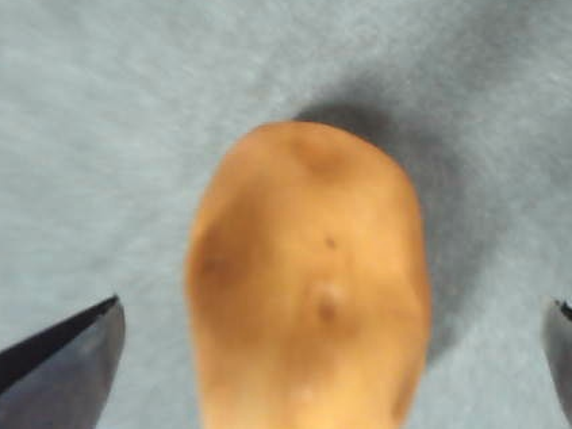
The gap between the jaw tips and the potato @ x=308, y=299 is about 0.8 cm.
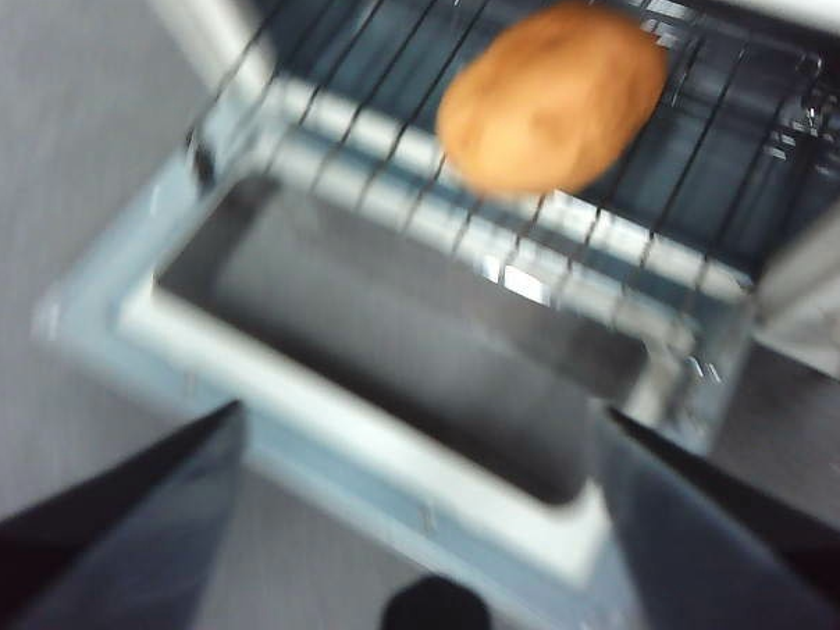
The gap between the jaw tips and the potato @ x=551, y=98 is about 13.3 cm.
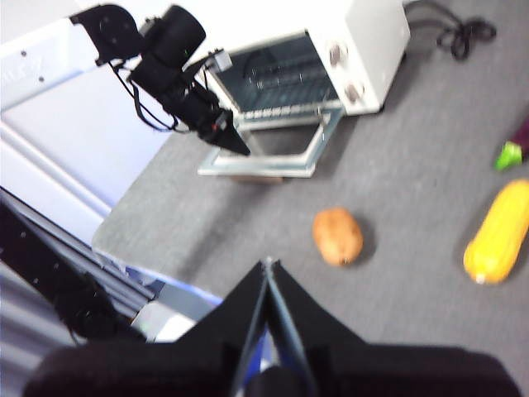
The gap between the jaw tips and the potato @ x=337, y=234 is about 36.7 cm.
